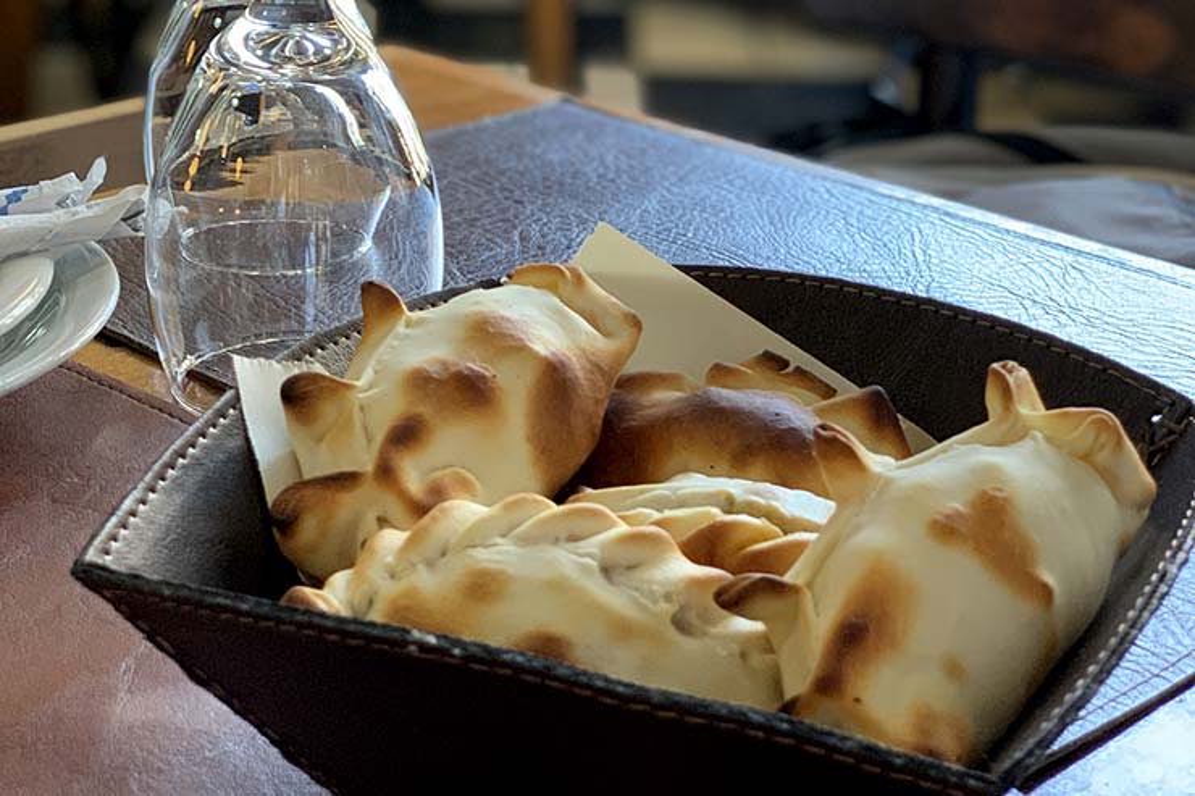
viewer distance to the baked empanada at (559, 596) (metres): 0.571
